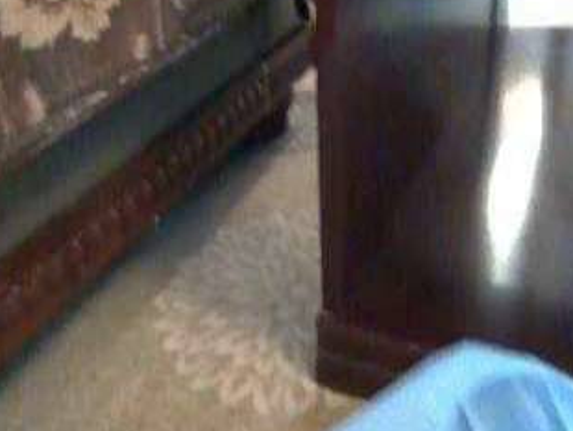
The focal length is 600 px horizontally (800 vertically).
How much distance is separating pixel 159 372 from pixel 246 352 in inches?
4.75

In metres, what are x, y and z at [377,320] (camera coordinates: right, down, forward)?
(0.110, 0.097, 0.735)

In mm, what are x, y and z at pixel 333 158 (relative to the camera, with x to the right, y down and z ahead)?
(51, -47, 690)

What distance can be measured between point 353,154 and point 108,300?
0.45m

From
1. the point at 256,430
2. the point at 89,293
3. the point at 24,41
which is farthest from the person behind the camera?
the point at 89,293

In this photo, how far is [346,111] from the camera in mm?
673

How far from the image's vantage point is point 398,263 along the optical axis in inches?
32.35

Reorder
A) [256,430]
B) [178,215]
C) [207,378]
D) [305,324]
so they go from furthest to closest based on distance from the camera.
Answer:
[178,215] > [305,324] > [207,378] > [256,430]

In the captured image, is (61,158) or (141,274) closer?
(61,158)

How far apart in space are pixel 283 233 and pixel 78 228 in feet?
1.25

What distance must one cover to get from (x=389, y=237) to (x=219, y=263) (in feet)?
0.96

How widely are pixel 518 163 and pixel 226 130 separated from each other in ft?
1.67

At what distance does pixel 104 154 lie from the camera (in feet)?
2.79

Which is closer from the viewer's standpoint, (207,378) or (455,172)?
(207,378)

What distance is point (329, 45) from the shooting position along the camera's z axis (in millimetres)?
634

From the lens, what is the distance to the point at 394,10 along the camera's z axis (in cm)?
78.4

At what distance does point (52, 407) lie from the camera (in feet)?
2.44

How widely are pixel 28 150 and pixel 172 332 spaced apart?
0.32 meters

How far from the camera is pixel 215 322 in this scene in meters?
0.88

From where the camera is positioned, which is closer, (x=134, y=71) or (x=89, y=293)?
(x=134, y=71)

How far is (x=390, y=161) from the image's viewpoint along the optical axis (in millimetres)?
832

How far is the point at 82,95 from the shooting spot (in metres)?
0.68

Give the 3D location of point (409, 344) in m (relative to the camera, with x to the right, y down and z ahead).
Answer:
(0.141, 0.113, 0.700)
